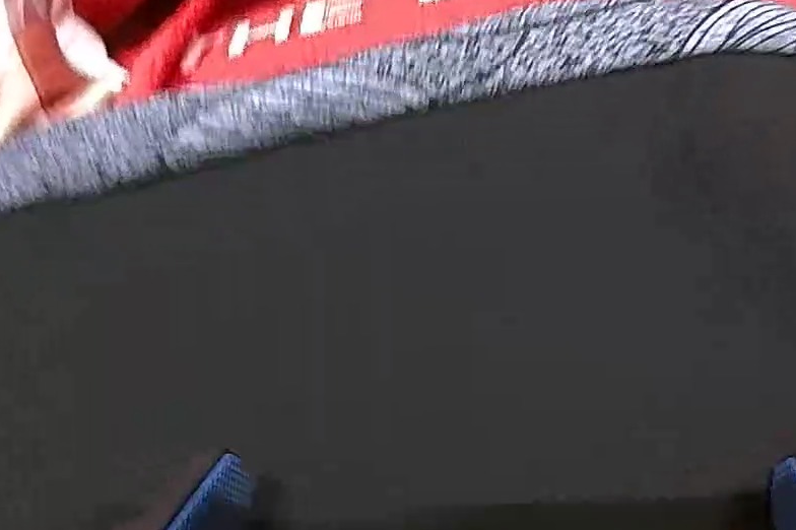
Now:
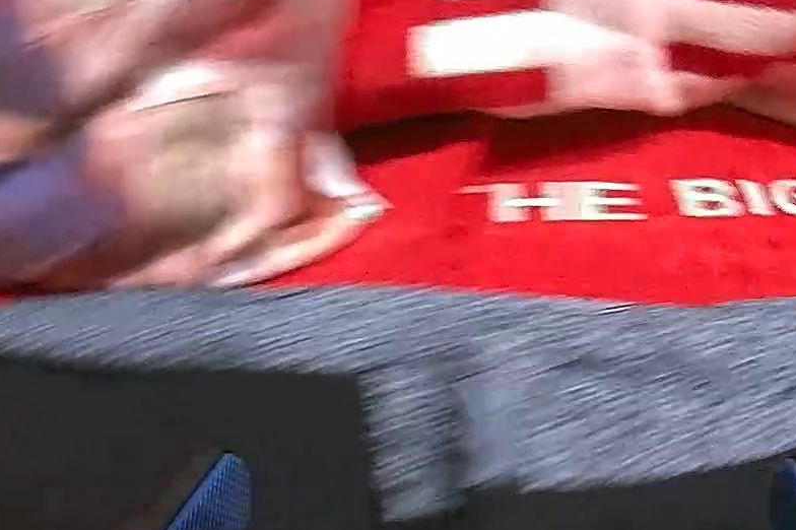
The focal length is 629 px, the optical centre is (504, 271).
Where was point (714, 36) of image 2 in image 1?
out of view
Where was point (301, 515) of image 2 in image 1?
out of view
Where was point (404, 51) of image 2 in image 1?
out of view
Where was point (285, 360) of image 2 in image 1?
out of view
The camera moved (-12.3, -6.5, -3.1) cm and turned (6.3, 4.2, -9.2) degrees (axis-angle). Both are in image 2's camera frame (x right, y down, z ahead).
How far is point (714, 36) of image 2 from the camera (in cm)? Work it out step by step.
Match in image 1: out of view, so can't triangulate
Depth: about 27.4 cm
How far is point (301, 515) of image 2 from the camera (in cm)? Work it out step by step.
Match in image 1: out of view, so can't triangulate
Depth: about 17.1 cm
